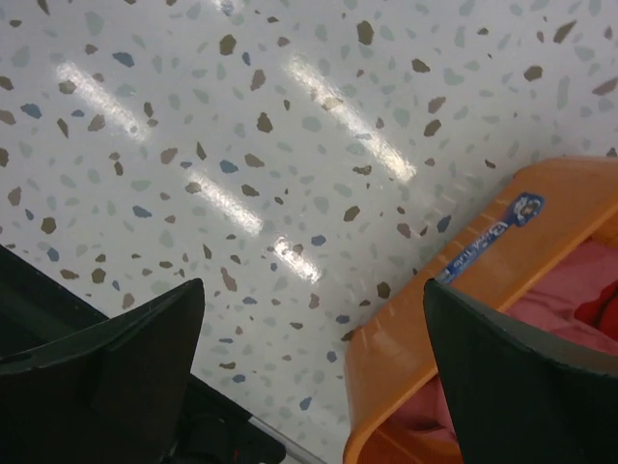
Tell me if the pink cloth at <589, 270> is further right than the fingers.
yes
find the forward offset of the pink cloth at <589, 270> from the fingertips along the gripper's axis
about 13.3 centimetres
